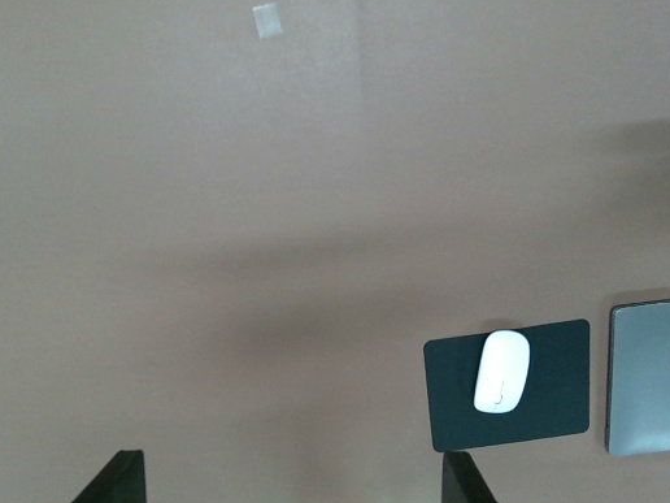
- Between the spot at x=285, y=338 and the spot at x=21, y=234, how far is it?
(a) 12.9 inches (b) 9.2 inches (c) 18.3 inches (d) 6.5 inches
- a
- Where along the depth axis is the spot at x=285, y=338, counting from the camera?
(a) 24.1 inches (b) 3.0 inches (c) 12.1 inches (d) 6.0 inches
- a
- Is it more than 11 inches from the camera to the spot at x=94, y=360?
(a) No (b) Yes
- b
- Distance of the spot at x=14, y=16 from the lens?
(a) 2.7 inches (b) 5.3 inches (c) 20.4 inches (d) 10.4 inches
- c
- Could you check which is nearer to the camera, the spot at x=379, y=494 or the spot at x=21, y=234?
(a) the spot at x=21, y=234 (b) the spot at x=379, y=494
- a
